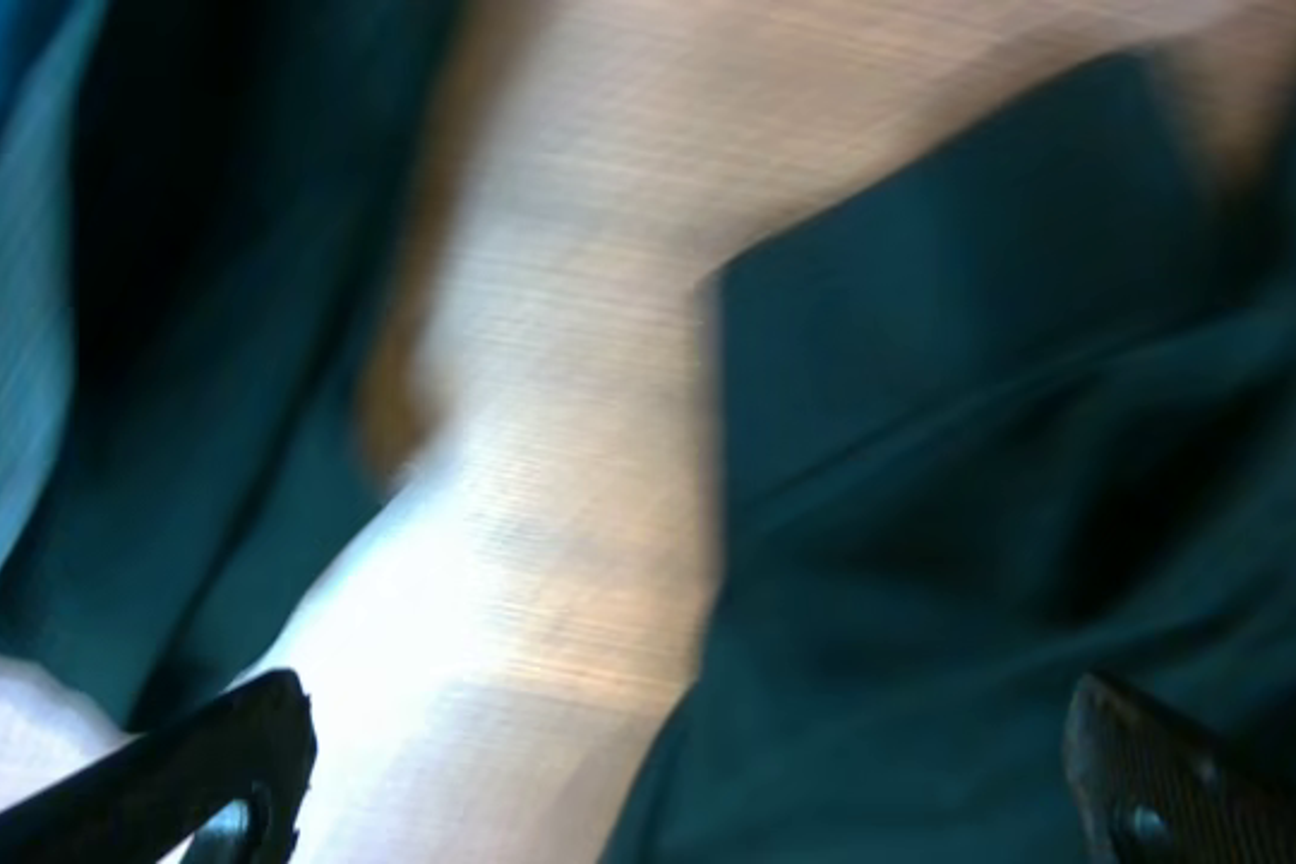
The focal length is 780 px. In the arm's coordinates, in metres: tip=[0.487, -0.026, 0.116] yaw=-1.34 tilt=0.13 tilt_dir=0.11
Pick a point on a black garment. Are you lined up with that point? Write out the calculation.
Black garment: pixel (253, 99)
Spot straight below the gripper: (684, 408)
Offset right in the image ≈ -0.083 m
Offset up in the image ≈ 0.075 m
Image right, in the arm's axes = (cos(yaw), sin(yaw)) = (cos(-1.34), sin(-1.34)) = (0.229, -0.973)
Image up, in the arm's axes = (-sin(yaw), cos(yaw)) = (0.973, 0.229)
Move = offset right × image right + offset up × image up = -0.083 × (0.229, -0.973) + 0.075 × (0.973, 0.229) = (0.054, 0.098) m
New position = tip + move = (0.487, -0.026) + (0.054, 0.098) = (0.541, 0.072) m
Distance to move = √(0.054² + 0.098²) = 0.112 m
Lined up (within 0.02 m)? 0.112 ≥ 0.02, so no
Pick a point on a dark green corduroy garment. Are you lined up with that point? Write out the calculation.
Dark green corduroy garment: pixel (1090, 399)
Spot straight below the gripper: (684, 408)
Offset right in the image ≈ 0.114 m
Offset up in the image ≈ 0.003 m
Image right, in the arm's axes = (cos(yaw), sin(yaw)) = (cos(-1.34), sin(-1.34)) = (0.229, -0.973)
Image up, in the arm's axes = (-sin(yaw), cos(yaw)) = (0.973, 0.229)
Move = offset right × image right + offset up × image up = 0.114 × (0.229, -0.973) + 0.003 × (0.973, 0.229) = (0.029, -0.110) m
New position = tip + move = (0.487, -0.026) + (0.029, -0.110) = (0.516, -0.136) m
Distance to move = √(0.029² + (-0.110)²) = 0.114 m
Lined up (within 0.02 m)? 0.114 ≥ 0.02, so no
